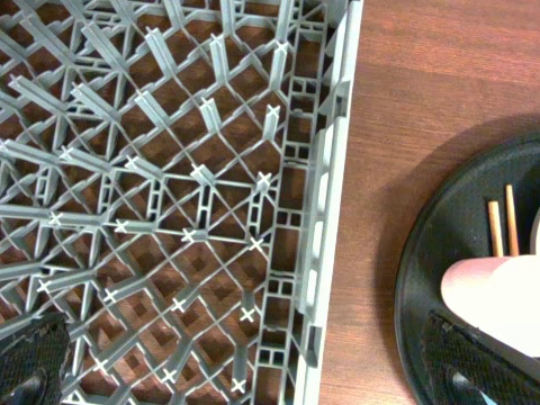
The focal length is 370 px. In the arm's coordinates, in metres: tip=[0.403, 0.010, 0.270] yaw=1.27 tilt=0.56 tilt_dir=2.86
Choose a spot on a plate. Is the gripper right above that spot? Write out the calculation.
Plate: pixel (531, 162)
Where the gripper would land: (250, 264)
Offset right in the image ≈ 0.289 m
Offset up in the image ≈ 0.107 m
Image right, in the arm's axes = (cos(yaw), sin(yaw)) = (cos(1.27), sin(1.27)) = (0.296, 0.955)
Image up, in the arm's axes = (-sin(yaw), cos(yaw)) = (-0.955, 0.296)
Move = offset right × image right + offset up × image up = 0.289 × (0.296, 0.955) + 0.107 × (-0.955, 0.296) = (-0.017, 0.308) m
New position = tip + move = (0.403, 0.010) + (-0.017, 0.308) = (0.386, 0.318) m
Distance to move = √((-0.017)² + 0.308²) = 0.308 m
Lined up (within 0.02 m)? 0.308 ≥ 0.02, so no
